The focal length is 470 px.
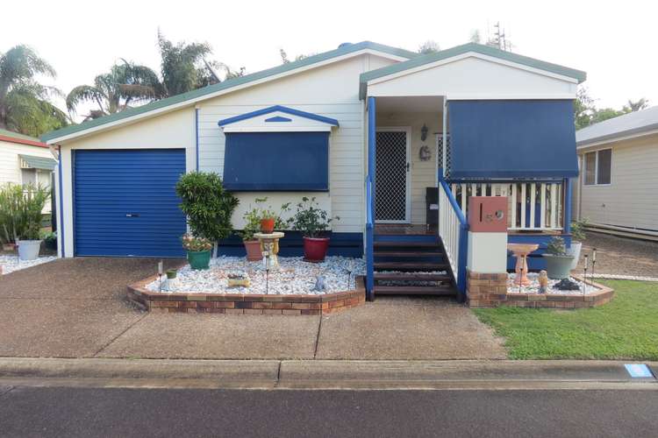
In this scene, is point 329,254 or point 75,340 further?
point 329,254

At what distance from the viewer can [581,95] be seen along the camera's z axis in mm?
39844

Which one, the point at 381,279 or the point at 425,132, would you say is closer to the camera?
the point at 381,279

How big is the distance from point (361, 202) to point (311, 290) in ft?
10.2

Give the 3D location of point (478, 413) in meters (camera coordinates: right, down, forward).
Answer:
(1.11, 1.45, 3.52)

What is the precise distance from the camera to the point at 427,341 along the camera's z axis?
4.92 meters

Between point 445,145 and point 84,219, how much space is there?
7372 millimetres

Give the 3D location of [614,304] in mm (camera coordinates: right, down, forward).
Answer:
(3693, 1106, 6125)

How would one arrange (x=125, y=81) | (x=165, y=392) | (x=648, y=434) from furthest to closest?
(x=125, y=81) > (x=165, y=392) > (x=648, y=434)

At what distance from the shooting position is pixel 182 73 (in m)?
25.0

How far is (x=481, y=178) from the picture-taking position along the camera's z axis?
736 cm

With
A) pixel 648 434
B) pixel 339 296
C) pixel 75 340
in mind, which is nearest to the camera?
pixel 648 434

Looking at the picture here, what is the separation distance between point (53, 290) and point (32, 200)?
4.45 metres

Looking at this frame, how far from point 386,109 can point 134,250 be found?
5.85 m

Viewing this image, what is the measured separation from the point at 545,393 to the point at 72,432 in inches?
141

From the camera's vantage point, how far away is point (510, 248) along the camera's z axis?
267 inches

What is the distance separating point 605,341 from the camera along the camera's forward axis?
4766 millimetres

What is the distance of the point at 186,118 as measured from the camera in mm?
9289

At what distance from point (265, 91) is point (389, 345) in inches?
237

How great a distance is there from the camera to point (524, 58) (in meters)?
7.28

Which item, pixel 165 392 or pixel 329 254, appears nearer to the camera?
pixel 165 392

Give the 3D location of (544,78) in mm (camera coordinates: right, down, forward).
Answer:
(3340, -2184, 7344)

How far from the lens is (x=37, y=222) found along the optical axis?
34.6 ft
